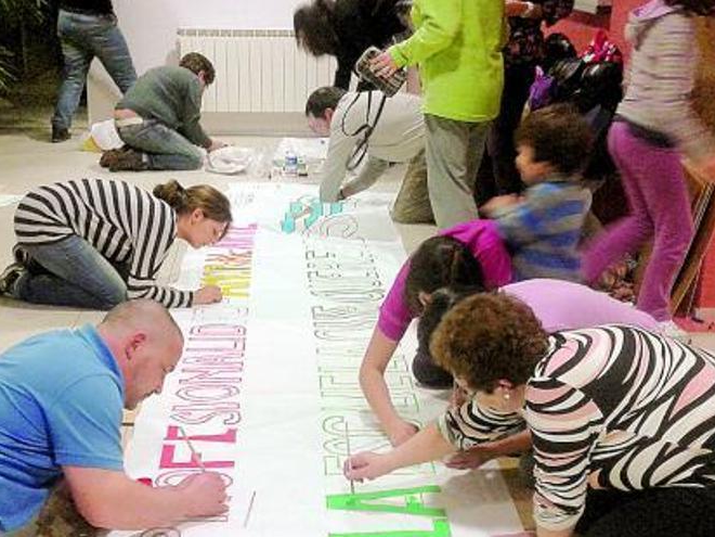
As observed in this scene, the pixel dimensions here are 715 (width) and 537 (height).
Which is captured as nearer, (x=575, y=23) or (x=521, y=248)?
(x=521, y=248)

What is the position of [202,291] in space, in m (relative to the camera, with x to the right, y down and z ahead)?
(-0.49, 0.07, 3.13)

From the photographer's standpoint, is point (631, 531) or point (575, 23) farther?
point (575, 23)

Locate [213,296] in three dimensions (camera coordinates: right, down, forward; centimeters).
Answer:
(-46, 9, 313)

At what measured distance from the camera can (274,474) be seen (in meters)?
2.10

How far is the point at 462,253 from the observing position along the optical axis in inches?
84.4

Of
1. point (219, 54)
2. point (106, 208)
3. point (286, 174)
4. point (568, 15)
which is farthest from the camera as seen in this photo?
point (219, 54)

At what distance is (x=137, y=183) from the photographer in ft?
15.9

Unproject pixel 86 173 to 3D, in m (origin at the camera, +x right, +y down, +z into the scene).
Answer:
(-1.40, -0.49, 5.09)

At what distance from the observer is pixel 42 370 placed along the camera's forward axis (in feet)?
5.18

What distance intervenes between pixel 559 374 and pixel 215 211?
1694 mm

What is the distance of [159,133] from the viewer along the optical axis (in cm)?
511

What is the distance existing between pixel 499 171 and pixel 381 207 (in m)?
0.76

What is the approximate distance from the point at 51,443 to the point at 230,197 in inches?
117

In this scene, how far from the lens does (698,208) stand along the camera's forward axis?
303 centimetres

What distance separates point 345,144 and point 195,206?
1308 millimetres

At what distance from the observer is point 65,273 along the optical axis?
3068 millimetres

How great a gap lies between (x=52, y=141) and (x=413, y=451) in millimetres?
4497

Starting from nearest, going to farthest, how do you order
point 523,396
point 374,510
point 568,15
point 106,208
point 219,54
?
point 523,396 → point 374,510 → point 106,208 → point 568,15 → point 219,54

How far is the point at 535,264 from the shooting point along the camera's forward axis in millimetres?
2327

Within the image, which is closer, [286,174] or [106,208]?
[106,208]

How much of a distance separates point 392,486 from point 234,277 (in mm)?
1489

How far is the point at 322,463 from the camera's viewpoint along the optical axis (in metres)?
2.16
